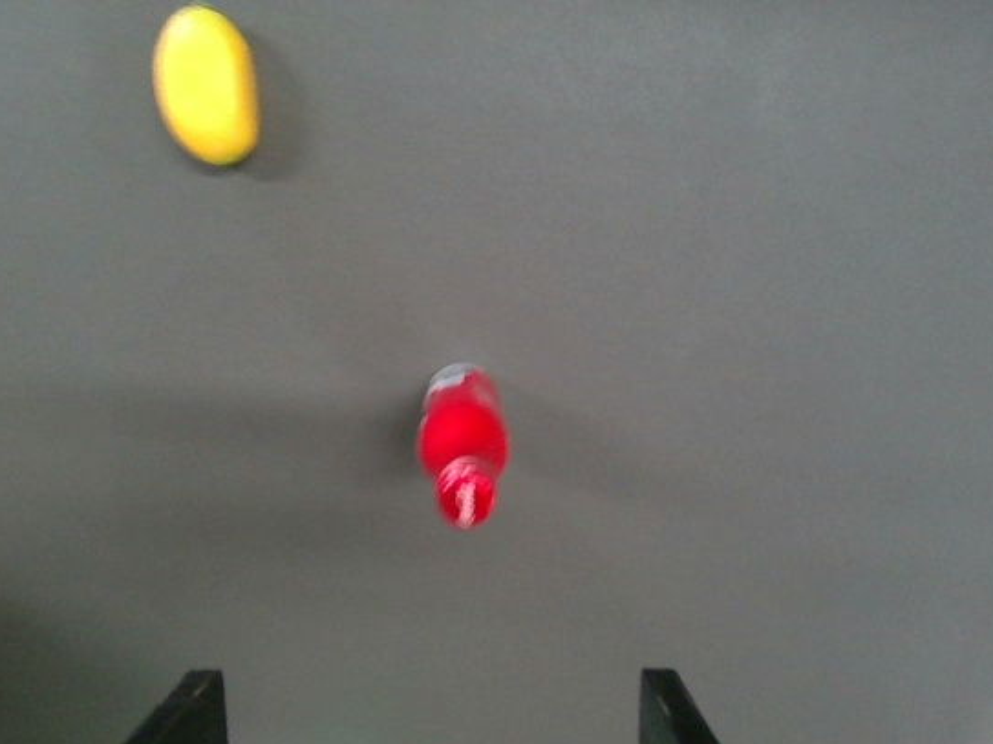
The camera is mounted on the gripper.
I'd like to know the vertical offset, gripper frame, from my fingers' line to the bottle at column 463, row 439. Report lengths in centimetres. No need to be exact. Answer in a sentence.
Shift 3 centimeters up to line up.
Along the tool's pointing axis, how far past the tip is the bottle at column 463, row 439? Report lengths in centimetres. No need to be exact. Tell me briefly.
Approximately 21 centimeters.
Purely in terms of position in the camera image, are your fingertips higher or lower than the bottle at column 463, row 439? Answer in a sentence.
The fingertips are lower in the camera image.
